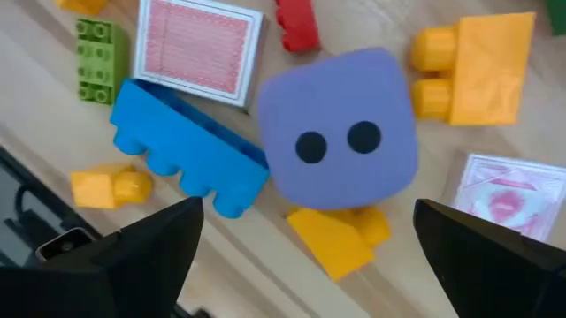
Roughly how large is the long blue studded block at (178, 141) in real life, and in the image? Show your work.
Physical size ≈ 12.8 cm
Edge pixels: (117, 101), (258, 194)
Size in the image = √((258 − 117)² + (194 − 101)²) = 169 px
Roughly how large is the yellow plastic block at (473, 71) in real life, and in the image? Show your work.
Physical size ≈ 6.3 cm
Edge pixels: (473, 17), (473, 124)
Size in the image = 124 − 17 = 107 px
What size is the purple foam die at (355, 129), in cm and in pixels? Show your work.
Physical size ≈ 7.8 cm
Edge pixels: (265, 154), (412, 114)
Size in the image = √((412 − 265)² + (154 − 114)²) = 152 px
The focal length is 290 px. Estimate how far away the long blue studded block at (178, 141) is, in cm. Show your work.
Distance from the camera = focal length × physical size ÷ size in the image = 290 × 12.8 ÷ 169 = 22.0 cm
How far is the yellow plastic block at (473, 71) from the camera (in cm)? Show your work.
Distance from the camera = focal length × physical size ÷ size in the image = 290 × 6.3 ÷ 107 = 17.1 cm
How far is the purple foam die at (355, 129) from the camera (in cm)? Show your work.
Distance from the camera = focal length × physical size ÷ size in the image = 290 × 7.8 ÷ 152 = 14.9 cm
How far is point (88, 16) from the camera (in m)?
0.232
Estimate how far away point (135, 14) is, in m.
0.227
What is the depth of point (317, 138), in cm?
15.0
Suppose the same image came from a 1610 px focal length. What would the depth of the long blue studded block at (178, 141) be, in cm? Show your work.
Distance from the camera = focal length × physical size ÷ size in the image = 1610 × 12.8 ÷ 169 = 121.9 cm
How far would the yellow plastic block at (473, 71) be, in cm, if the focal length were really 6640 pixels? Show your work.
Distance from the camera = focal length × physical size ÷ size in the image = 6640 × 6.3 ÷ 107 = 391.0 cm
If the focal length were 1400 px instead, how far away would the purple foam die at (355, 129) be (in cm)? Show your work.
Distance from the camera = focal length × physical size ÷ size in the image = 1400 × 7.8 ÷ 152 = 71.8 cm
